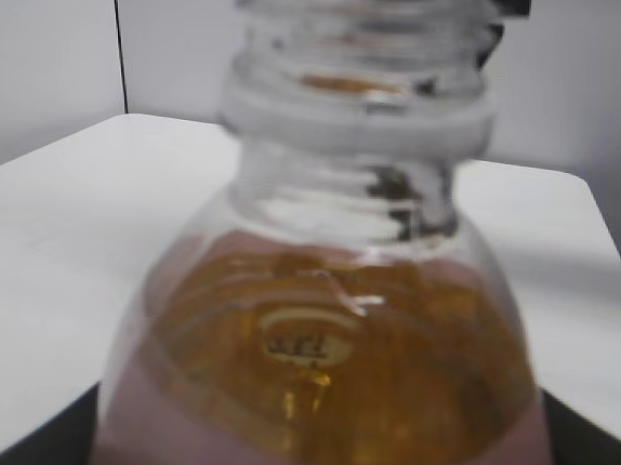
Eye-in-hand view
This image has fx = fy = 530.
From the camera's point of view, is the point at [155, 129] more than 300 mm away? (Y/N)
Y
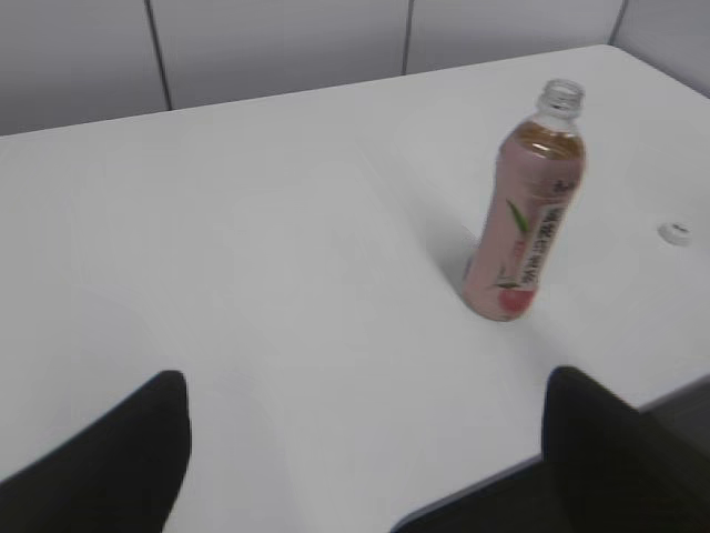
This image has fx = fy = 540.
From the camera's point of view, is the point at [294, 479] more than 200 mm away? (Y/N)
Y
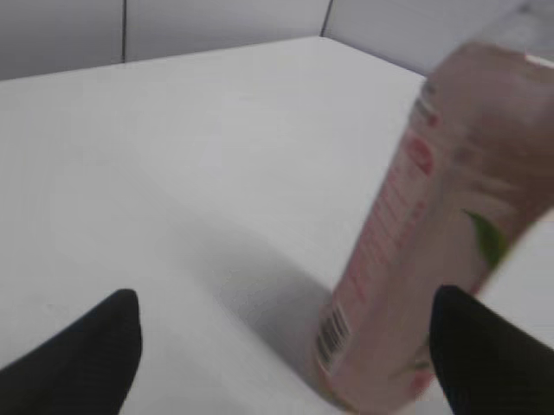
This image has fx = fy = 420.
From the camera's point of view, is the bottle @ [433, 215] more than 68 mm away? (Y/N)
Y
